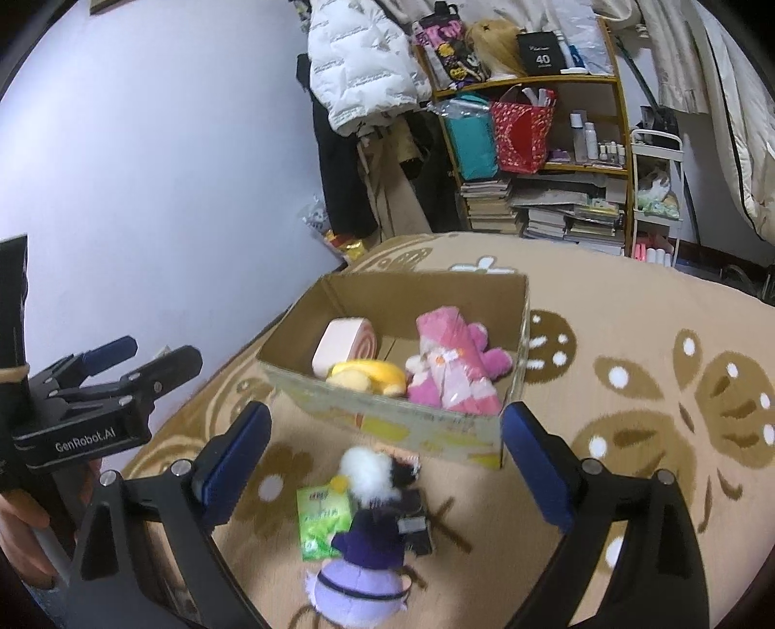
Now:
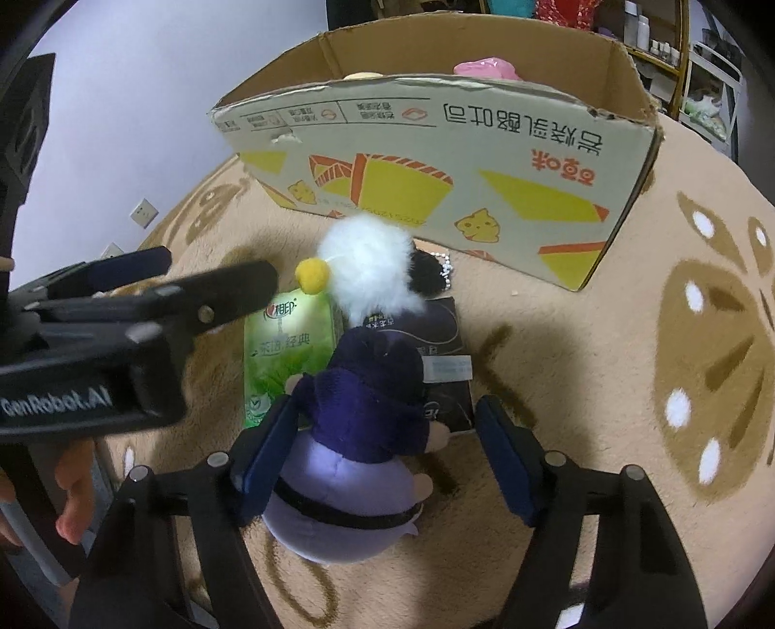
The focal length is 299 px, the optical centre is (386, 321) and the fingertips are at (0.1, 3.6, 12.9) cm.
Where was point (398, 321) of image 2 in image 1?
[388, 503]
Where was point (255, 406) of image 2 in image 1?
[308, 546]
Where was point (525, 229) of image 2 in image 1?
[456, 448]
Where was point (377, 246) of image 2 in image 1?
[371, 469]
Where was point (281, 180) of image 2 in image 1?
[310, 407]
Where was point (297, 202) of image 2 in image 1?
[319, 418]
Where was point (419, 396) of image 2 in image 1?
[399, 539]
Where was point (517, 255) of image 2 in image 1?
[456, 457]
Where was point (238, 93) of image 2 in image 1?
[273, 341]
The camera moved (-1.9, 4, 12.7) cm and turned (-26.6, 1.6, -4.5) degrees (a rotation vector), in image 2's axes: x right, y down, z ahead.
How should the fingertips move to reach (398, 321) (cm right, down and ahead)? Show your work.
Same point in image 1: (388, 503)
Lens distortion: too large to triangulate
Estimated depth ≈ 13.7 cm
Right of the camera = (x - centre x) * depth / focal length = (398 - 386) * 13.7 / 299 = 0.5 cm
Down from the camera = (y - centre y) * depth / focal length = (321 - 321) * 13.7 / 299 = 0.0 cm
From the fingertips = (right, down, depth) - fingertips = (0.5, 0.0, 13.7) - (0.1, 3.6, 12.9) = (0.4, -3.6, 0.8) cm
Is that point where the fingertips would close? no
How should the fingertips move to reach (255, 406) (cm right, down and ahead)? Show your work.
Same point in image 1: (308, 546)
Lens distortion: too large to triangulate
Estimated depth ≈ 13.3 cm
Right of the camera ≈ -6.4 cm
Down from the camera ≈ 4.2 cm
From the fingertips = (right, down, depth) - fingertips = (-6.4, 4.2, 13.3) - (0.1, 3.6, 12.9) = (-6.5, 0.6, 0.4) cm
Is that point where the fingertips would close? no
